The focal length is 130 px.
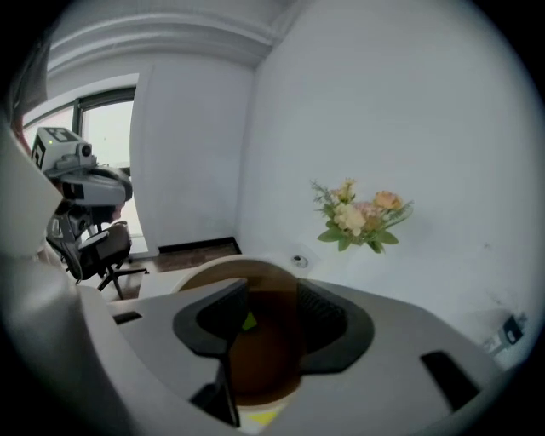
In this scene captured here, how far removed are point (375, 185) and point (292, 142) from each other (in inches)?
16.73

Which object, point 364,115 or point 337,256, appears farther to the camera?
point 337,256

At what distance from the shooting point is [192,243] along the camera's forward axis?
1395 millimetres

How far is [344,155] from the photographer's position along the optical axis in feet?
1.18

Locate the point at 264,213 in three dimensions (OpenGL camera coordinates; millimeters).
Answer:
(-53, 22, -853)

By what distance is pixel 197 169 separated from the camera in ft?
3.60

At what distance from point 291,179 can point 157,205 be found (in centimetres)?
134.7

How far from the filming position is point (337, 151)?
37.8cm

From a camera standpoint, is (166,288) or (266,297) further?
(166,288)

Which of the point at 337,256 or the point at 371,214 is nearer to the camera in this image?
the point at 371,214

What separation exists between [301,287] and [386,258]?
13.71 inches

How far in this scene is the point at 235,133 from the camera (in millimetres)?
1098

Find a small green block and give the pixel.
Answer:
(248, 322)

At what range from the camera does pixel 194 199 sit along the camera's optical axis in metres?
1.21

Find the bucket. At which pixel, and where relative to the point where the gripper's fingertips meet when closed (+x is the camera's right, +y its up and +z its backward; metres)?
(197, 278), offset (-0.089, -0.027, -0.035)

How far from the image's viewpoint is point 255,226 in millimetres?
1007

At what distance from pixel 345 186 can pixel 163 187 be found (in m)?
1.45

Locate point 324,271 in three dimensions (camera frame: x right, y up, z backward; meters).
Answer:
(0.191, -0.199, -0.428)

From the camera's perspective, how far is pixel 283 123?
0.60m
